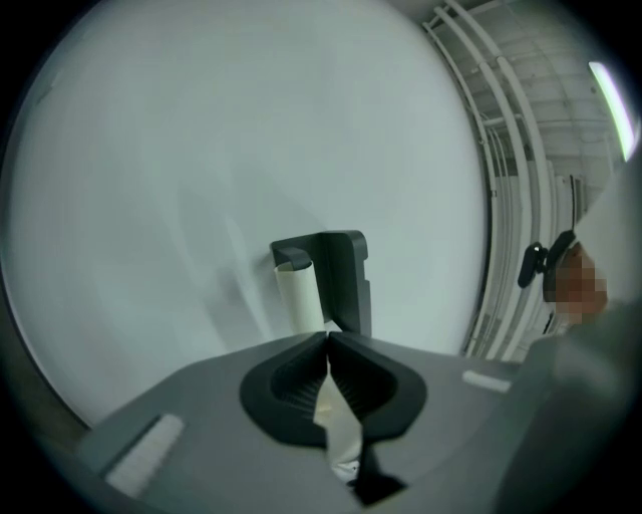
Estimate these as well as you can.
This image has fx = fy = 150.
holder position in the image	(343,273)
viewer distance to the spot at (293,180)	206 millimeters
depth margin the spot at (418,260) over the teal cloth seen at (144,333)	not in frame
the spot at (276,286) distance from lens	222 millimeters
